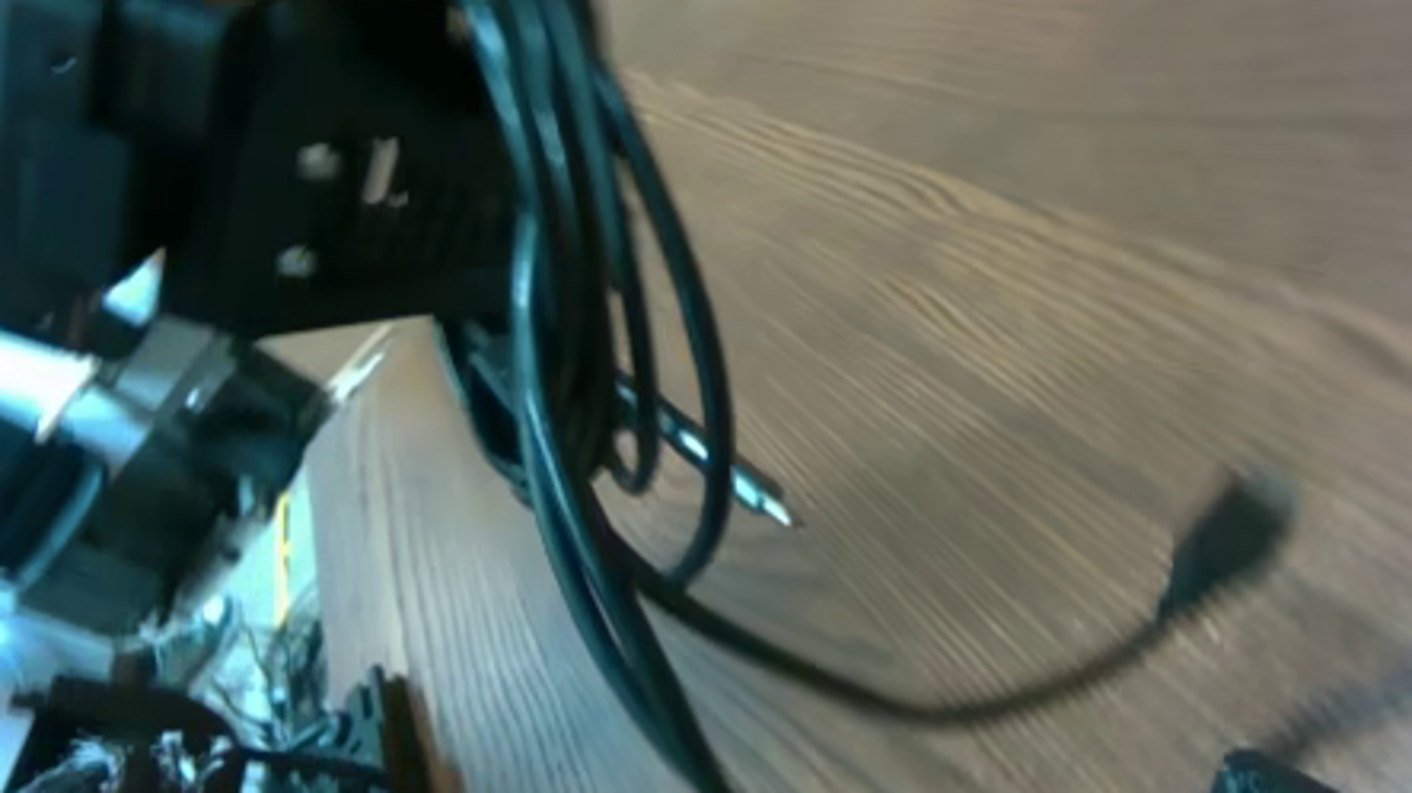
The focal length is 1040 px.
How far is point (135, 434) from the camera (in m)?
3.498
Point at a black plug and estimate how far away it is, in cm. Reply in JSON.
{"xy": [1228, 549], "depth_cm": 27.7}
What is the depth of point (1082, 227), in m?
0.382
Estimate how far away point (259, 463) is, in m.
3.779
